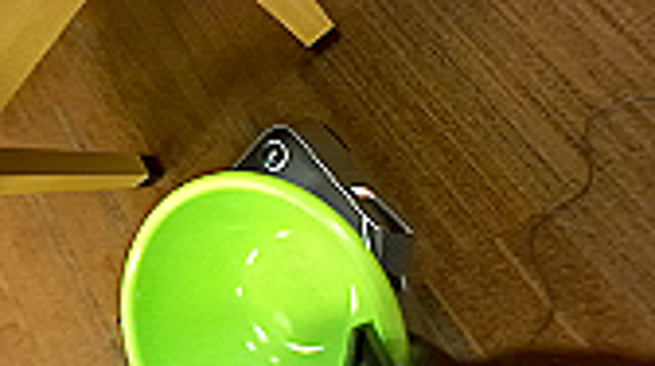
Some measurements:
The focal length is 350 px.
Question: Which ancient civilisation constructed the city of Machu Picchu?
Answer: The Inca civilisation

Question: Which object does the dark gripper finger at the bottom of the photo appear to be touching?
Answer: A bright green bowl

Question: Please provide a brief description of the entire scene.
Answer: A bright green bowl is seen from above, partly covering a dark object with a pale circular symbol on its corner. The floor is brown with a wood-like grain, and light wooden furniture legs with dark tips appear at the upper left. A thin, dark cord curves across the floor on the right.

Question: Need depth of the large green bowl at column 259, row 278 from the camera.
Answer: 7.1 inches

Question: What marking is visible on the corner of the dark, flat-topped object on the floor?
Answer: A pale circular symbol

